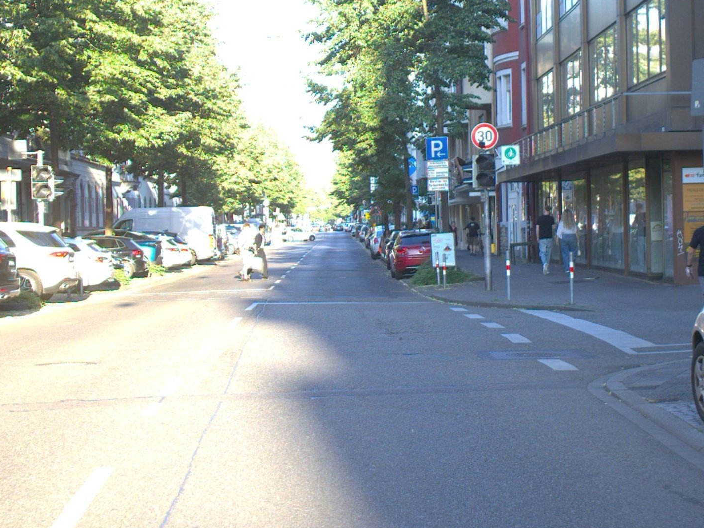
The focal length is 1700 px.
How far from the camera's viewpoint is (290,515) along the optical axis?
8.86 meters

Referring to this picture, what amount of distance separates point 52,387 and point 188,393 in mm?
1555

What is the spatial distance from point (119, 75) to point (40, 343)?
2686cm

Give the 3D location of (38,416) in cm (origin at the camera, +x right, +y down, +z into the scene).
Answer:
(-249, 120, 1349)

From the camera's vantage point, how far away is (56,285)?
35889 mm

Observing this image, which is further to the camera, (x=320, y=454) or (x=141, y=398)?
(x=141, y=398)

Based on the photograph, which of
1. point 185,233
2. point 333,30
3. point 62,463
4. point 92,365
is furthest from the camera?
point 185,233

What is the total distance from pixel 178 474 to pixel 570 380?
263 inches

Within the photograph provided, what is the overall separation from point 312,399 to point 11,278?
612 inches

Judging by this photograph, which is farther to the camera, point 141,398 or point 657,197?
point 657,197

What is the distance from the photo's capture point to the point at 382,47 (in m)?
46.2

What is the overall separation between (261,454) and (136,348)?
32.7ft

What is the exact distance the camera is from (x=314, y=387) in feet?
51.2

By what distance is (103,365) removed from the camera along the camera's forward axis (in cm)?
1822

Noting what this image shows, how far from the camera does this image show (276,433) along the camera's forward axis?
1236cm

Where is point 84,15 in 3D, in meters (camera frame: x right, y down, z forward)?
(-7.59, -6.99, 48.01)

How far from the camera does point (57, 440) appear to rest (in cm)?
1194

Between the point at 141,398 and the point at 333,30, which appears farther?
the point at 333,30

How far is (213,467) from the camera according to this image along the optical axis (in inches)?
415

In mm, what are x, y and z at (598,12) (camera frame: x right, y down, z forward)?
(6764, -6856, 46703)

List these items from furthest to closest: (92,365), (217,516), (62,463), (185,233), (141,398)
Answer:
(185,233) → (92,365) → (141,398) → (62,463) → (217,516)

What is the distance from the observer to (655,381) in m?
15.6

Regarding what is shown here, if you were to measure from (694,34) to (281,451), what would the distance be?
2507 centimetres
